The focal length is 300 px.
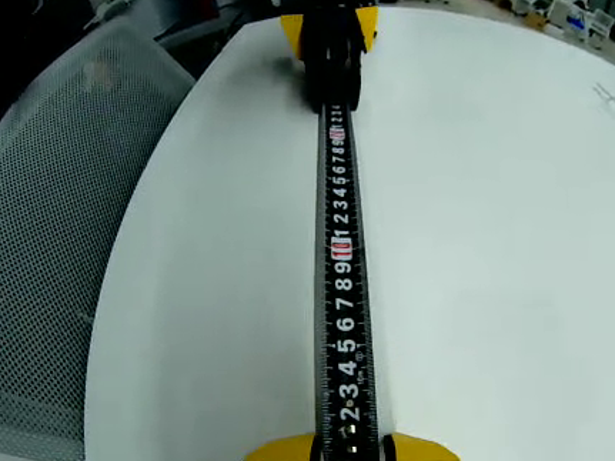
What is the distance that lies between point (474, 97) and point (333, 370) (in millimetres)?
259

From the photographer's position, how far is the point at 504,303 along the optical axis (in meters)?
0.13

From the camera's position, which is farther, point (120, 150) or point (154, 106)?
point (154, 106)

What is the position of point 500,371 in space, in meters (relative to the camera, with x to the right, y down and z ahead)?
(0.091, 0.065, 0.111)

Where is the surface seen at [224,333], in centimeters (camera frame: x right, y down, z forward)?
(-4.4, 5.0, 14.4)

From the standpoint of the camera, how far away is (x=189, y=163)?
9.04 inches

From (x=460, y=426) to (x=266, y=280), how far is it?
0.12 meters

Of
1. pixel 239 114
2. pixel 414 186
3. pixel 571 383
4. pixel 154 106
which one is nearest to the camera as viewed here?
pixel 571 383

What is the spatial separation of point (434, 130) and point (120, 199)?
0.954 ft

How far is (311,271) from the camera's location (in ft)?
0.51

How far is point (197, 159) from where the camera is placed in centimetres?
23.1

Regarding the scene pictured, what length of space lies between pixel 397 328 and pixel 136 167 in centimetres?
29.9

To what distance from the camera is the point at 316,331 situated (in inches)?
5.37

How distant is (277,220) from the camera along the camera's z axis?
177 mm

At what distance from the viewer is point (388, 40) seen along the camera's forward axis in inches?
12.41

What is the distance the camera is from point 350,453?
0.305ft

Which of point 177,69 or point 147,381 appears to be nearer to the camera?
point 147,381

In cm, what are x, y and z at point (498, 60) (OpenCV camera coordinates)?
(22.3, -23.1, 28.3)

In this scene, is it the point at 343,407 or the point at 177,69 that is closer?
the point at 343,407

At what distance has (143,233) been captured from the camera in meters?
0.19

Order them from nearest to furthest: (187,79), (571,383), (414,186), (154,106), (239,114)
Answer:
(571,383)
(414,186)
(239,114)
(154,106)
(187,79)

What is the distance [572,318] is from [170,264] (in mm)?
241

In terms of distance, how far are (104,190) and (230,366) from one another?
23.0 centimetres
